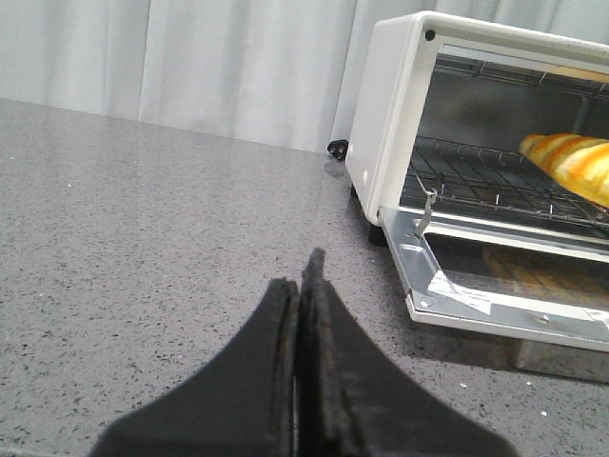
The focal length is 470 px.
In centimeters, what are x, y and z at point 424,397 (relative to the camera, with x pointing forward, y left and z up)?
(6.8, -1.7, -2.8)

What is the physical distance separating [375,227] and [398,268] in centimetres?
11.3

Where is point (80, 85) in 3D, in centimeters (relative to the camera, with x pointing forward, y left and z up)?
(73.8, 35.3, 19.2)

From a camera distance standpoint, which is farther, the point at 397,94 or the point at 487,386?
the point at 397,94

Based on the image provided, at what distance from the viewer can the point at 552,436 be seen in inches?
9.45

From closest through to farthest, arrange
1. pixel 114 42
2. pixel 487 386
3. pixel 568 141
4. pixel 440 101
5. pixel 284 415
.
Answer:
pixel 284 415 < pixel 487 386 < pixel 568 141 < pixel 440 101 < pixel 114 42

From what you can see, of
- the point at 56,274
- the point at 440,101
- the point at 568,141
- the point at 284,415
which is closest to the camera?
the point at 284,415

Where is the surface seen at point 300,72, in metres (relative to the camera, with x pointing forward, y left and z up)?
(0.738, 0.008, 0.212)

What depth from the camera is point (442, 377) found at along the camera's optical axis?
0.270m

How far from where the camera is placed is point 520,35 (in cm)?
35.4

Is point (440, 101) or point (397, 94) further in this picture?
point (440, 101)

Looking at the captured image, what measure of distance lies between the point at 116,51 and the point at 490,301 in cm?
66.1

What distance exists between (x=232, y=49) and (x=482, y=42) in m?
0.458

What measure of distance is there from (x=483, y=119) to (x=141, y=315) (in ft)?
1.572

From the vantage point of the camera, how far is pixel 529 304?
0.301 meters

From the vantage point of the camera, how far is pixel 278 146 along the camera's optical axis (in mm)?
779

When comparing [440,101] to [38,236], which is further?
[440,101]

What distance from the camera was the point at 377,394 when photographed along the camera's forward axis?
2.67 inches

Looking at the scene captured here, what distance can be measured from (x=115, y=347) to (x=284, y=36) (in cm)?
58.4

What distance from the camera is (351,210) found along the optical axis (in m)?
0.528

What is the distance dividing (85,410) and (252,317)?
0.153m

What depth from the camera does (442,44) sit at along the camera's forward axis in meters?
0.359

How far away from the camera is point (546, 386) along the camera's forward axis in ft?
0.915
